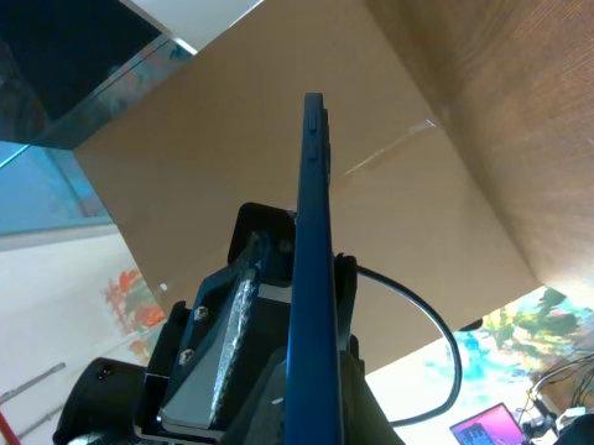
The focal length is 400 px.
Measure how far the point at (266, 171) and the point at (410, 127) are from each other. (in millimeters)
~318 millimeters

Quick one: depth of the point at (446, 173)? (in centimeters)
~80.2 centimeters

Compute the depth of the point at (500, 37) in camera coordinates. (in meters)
~0.371 meters

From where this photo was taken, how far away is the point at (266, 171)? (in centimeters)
~88.6 centimeters

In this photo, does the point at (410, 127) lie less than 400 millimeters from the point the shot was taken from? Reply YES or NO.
NO

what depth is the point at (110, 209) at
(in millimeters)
~1004 millimeters

